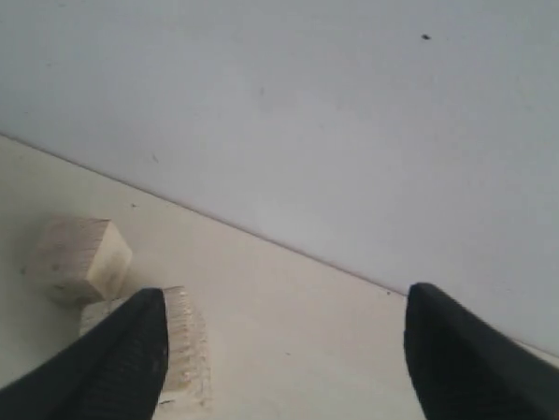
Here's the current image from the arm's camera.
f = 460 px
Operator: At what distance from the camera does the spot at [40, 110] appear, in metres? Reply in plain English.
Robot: The depth of the spot at [40, 110] is 0.309 m.
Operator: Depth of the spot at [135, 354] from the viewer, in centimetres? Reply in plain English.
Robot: From where the picture was taken, the spot at [135, 354] is about 9.9 cm away.
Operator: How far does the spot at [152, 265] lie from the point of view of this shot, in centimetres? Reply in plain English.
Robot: The z-distance from the camera to the spot at [152, 265] is 29.4 cm.
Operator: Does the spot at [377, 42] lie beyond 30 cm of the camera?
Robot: no
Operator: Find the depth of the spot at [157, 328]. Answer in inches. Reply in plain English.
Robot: Relative to the camera, the spot at [157, 328] sits at a depth of 4.5 in.
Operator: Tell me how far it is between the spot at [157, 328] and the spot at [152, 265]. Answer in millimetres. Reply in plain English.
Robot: The spot at [157, 328] and the spot at [152, 265] are 187 mm apart.
